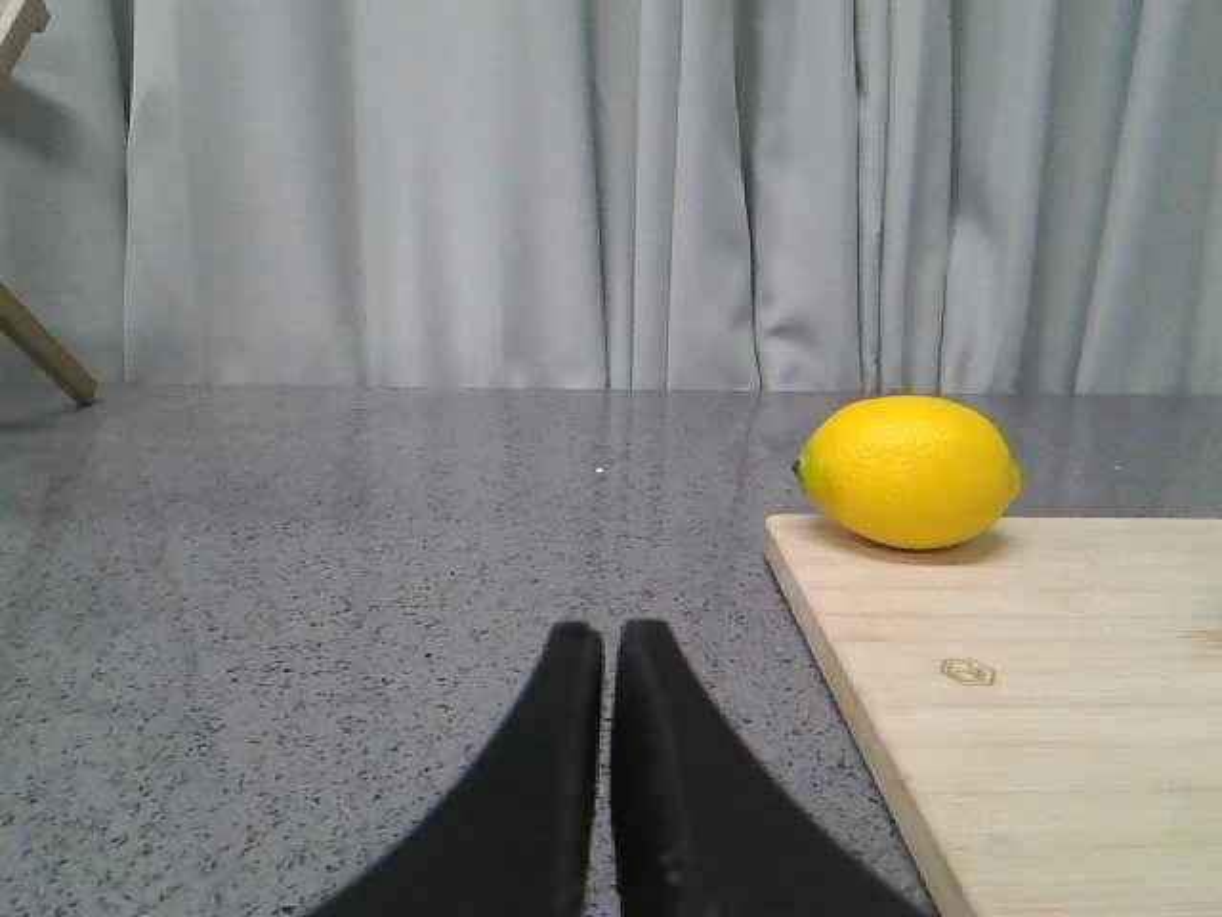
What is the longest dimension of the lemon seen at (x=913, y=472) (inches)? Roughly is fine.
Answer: 4 in or so.
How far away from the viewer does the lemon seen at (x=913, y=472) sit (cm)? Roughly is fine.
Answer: Around 38 cm.
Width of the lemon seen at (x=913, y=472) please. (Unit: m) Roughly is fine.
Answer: Roughly 0.06 m.
